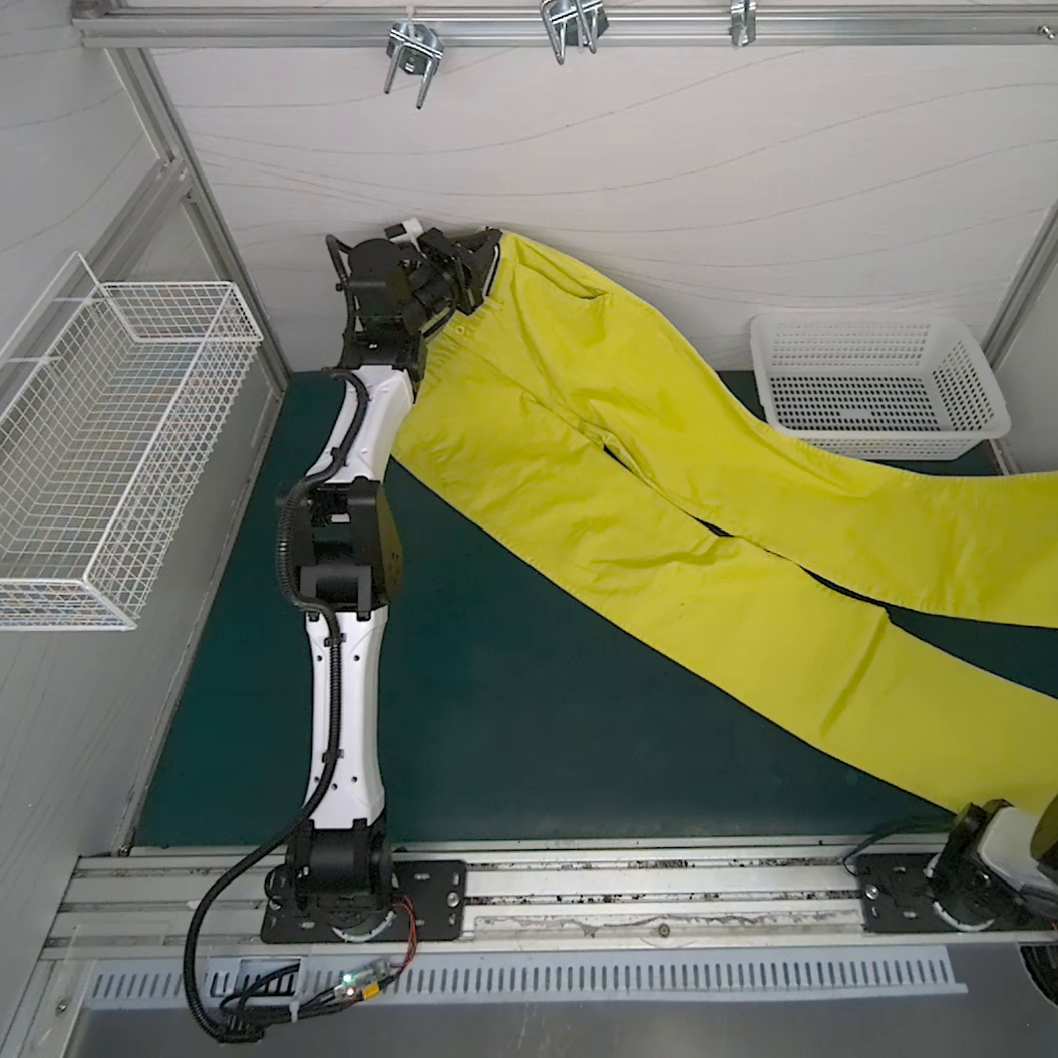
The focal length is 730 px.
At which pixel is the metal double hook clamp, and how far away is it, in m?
(577, 18), 0.781 m
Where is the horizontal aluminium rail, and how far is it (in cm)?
(91, 26), 78.7 cm
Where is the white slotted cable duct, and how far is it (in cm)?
(901, 968), 72.1 cm
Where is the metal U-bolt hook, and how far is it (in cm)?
(418, 46), 79.9 cm
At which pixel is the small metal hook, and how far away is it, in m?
(744, 21), 0.800 m
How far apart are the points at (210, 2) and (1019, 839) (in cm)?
113.9
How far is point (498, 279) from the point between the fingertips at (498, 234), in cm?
5.7
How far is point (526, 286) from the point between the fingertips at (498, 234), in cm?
7.5
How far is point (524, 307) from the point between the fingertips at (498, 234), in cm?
9.9
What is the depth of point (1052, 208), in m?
1.034
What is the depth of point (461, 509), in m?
1.065
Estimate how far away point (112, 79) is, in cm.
84.9
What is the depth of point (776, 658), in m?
0.939
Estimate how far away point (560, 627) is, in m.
0.964
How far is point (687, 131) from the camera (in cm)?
94.0
